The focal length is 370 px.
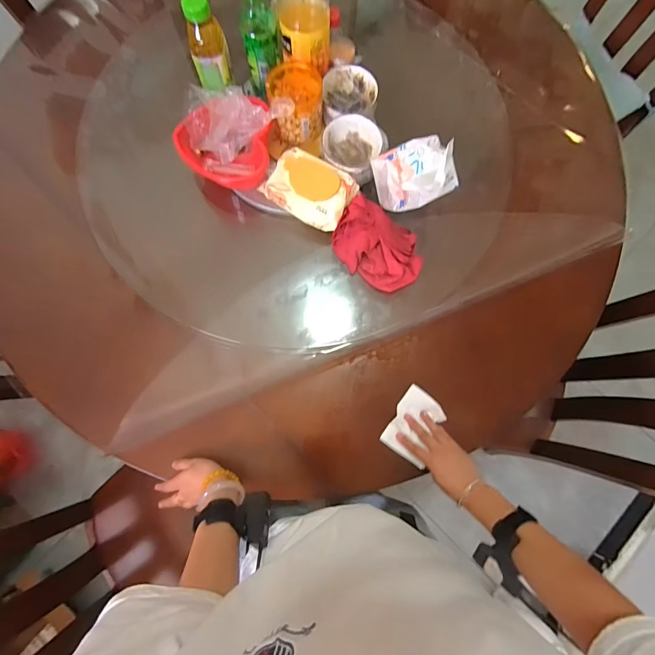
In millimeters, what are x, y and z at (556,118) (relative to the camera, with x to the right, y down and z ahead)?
(502, -458, 807)

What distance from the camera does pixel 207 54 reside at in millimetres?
599

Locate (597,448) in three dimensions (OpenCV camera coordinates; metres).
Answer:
(0.934, 0.419, 1.274)

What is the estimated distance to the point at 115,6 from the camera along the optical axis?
2.679 feet

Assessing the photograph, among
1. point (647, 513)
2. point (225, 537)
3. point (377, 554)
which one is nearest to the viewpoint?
point (377, 554)

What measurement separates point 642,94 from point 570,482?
51.52 inches

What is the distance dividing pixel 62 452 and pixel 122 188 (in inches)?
43.08

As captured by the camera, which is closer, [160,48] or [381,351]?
[381,351]

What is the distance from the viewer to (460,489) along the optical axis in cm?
56.9

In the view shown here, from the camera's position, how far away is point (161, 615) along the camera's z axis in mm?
296

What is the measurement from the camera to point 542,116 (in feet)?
2.67

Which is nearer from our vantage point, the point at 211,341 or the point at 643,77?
the point at 211,341

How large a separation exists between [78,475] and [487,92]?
1720mm

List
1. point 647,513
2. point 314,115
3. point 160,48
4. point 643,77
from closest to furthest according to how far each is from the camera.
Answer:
1. point 314,115
2. point 160,48
3. point 643,77
4. point 647,513

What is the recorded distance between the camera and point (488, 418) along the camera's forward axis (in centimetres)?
67.7

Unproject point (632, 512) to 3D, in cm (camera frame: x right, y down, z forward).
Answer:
(106.1, 64.5, 128.0)

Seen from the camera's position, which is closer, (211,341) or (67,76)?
(211,341)

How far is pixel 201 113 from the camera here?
0.66 meters

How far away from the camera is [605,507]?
4.296 ft

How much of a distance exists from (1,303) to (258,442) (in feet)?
1.93

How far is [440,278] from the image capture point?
2.254ft

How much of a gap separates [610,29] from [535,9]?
1.879 ft

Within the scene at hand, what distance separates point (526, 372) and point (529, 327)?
85 mm
